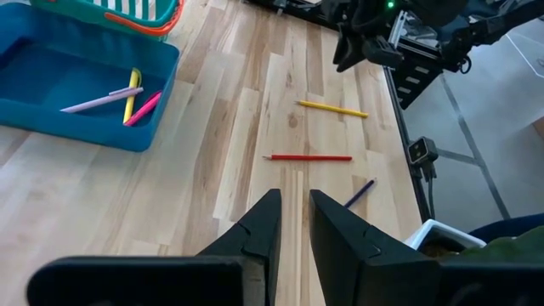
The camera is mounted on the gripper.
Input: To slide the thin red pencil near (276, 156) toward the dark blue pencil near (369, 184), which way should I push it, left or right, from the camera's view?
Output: right
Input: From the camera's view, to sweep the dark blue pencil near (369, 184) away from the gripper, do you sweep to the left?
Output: no
